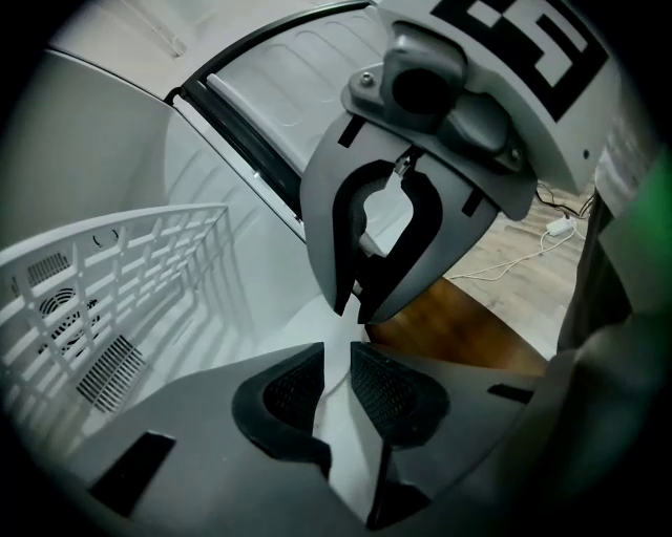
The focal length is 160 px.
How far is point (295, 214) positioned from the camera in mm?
206

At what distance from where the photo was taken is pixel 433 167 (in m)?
0.071

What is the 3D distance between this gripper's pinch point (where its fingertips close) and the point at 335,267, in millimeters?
54

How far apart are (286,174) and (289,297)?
0.181 meters

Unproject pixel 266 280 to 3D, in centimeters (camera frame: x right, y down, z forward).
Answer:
(-10.7, 1.9, 22.8)

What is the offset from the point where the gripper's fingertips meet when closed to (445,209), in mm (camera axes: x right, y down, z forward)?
(53, -86, -34)

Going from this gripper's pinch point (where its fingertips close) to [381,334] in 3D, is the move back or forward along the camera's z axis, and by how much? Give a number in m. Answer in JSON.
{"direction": "forward", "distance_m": 0.100}

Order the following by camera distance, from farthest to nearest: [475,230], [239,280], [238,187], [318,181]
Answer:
[239,280]
[238,187]
[318,181]
[475,230]

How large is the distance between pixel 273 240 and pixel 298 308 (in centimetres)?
11.9

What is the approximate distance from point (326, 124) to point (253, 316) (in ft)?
1.032

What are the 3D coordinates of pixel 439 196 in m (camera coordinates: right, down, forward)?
(0.058, -0.040, 0.076)

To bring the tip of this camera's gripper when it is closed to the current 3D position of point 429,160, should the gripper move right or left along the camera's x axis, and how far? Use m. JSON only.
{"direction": "right", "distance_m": 0.043}

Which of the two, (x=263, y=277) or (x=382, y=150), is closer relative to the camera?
(x=382, y=150)

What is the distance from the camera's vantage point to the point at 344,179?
0.299 ft

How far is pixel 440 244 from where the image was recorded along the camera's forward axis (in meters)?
0.083

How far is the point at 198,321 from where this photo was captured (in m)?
0.199

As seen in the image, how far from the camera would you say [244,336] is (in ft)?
0.814

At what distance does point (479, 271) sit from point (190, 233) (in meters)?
1.424

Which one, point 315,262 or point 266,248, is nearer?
point 315,262

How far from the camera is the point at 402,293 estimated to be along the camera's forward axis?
10.0 cm

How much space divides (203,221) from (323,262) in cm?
19.7

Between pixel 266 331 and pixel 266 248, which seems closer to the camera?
pixel 266 248

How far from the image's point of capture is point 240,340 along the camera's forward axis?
24.3 centimetres

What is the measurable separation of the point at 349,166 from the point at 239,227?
0.175 meters

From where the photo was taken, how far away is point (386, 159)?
0.259ft

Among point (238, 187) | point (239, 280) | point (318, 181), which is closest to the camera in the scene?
point (318, 181)

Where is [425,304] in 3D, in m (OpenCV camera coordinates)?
(0.120, 0.050, 0.196)
